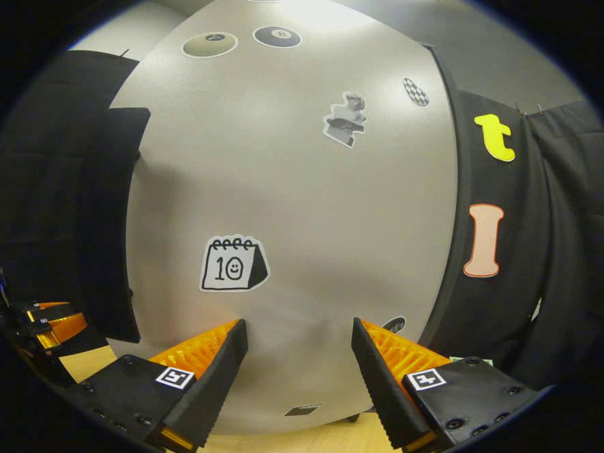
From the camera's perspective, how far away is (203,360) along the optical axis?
0.084 m

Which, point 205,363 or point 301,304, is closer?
point 205,363

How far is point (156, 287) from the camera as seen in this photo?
0.113 m

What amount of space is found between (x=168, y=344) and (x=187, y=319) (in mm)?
33

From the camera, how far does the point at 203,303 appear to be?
12.6 centimetres

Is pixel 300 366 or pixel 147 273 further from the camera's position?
pixel 300 366

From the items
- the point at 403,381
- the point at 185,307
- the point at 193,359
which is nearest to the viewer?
the point at 403,381

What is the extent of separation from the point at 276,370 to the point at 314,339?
4.8 centimetres

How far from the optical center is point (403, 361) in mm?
81

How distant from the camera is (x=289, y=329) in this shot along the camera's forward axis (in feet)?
0.496

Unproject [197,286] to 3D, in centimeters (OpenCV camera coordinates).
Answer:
(-6.8, 4.3, 12.4)

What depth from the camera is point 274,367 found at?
0.488 feet

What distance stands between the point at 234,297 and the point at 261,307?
2.1 centimetres

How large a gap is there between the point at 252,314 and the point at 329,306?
0.063m

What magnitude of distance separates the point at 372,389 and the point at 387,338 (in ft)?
0.131

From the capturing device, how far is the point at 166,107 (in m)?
0.113

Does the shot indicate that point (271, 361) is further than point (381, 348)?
Yes

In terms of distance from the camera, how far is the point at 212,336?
0.367 feet

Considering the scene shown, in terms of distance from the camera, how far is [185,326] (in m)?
0.121

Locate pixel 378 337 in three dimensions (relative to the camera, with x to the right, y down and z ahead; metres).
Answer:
(0.048, 0.078, 0.112)

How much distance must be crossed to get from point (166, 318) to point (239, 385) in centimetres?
9.8

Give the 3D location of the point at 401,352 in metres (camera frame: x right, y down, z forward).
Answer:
(0.054, 0.077, 0.090)

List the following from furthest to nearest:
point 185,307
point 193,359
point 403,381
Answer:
1. point 185,307
2. point 193,359
3. point 403,381
